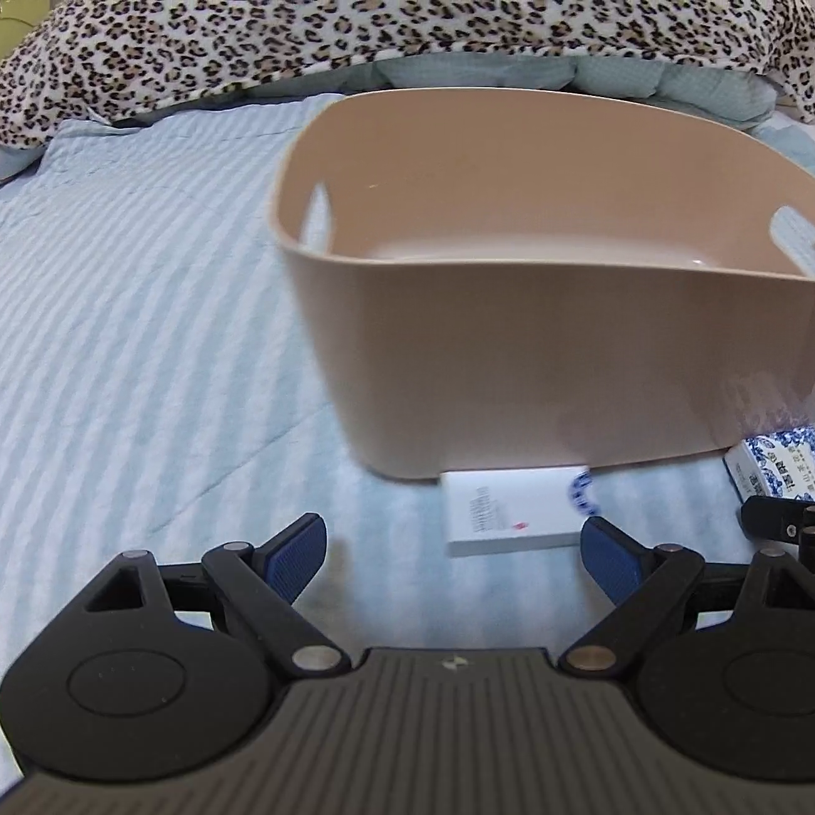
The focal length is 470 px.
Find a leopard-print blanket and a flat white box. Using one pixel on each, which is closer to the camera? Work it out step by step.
Leopard-print blanket: pixel (391, 44), depth ~ 48.5 cm
Flat white box: pixel (510, 511), depth ~ 17.2 cm
Compare the depths: 17.2 < 48.5
Closer to the camera: flat white box
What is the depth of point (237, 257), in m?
0.285
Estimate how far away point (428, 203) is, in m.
0.280
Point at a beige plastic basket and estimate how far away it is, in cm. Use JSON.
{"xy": [580, 375], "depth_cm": 13.9}
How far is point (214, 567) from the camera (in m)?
0.084
